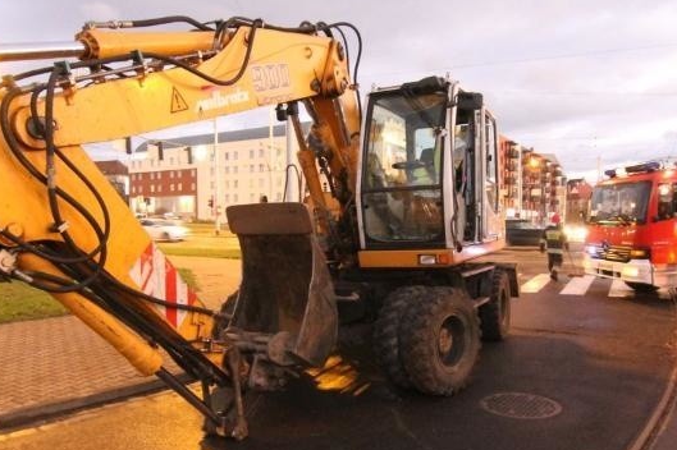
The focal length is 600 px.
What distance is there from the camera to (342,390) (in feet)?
21.0

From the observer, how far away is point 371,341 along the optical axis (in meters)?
6.08

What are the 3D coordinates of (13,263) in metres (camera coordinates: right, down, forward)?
(-1.78, 0.21, 3.26)

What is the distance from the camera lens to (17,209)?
10.8 feet

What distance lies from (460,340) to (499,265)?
3132mm

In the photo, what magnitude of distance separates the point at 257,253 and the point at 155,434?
183cm

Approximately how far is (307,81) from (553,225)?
51.1 ft

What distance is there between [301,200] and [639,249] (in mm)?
8669

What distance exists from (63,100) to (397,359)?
371cm

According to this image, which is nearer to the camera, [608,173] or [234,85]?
[234,85]

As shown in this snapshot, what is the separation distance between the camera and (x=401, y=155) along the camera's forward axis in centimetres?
693

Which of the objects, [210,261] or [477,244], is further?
[210,261]

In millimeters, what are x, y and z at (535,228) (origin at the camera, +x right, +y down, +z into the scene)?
(10390, 185, 31910)

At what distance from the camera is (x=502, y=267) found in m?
9.21

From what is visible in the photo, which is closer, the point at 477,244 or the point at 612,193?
the point at 477,244

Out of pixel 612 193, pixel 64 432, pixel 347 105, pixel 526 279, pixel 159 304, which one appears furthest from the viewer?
pixel 526 279

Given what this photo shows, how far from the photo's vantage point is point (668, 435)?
5.12 m

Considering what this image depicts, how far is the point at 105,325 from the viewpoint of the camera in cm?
379

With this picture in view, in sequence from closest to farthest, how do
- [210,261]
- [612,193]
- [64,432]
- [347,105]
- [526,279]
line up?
[64,432]
[347,105]
[612,193]
[526,279]
[210,261]

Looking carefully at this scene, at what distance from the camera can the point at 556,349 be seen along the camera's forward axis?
8.42 metres

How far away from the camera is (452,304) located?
6.11 m

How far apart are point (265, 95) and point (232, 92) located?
50cm

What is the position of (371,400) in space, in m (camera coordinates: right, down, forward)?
(0.34, 1.77, 6.01)
